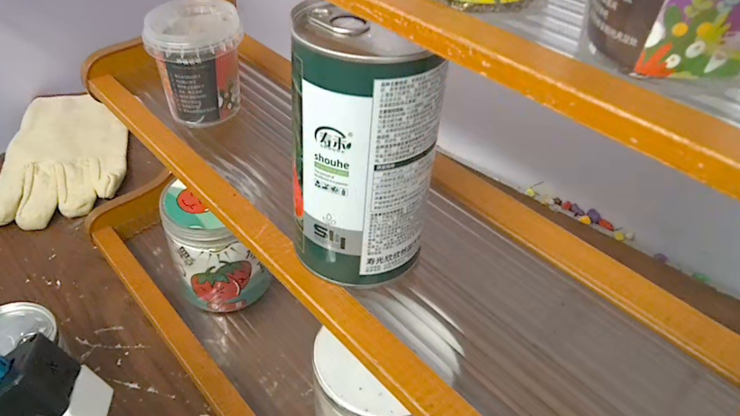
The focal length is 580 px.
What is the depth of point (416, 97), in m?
0.245
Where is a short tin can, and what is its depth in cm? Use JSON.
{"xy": [366, 80], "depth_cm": 23.6}
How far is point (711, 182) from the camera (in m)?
0.154
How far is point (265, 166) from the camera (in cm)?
40.2
